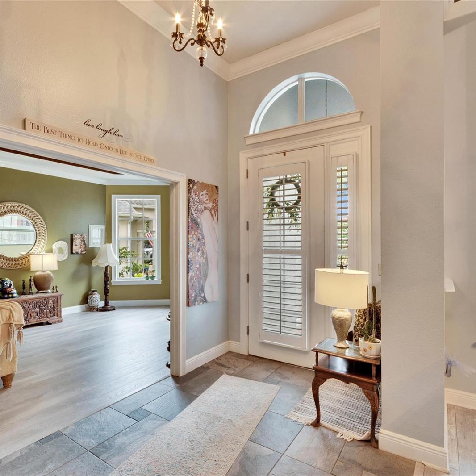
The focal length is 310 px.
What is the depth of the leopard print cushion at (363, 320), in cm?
257.8
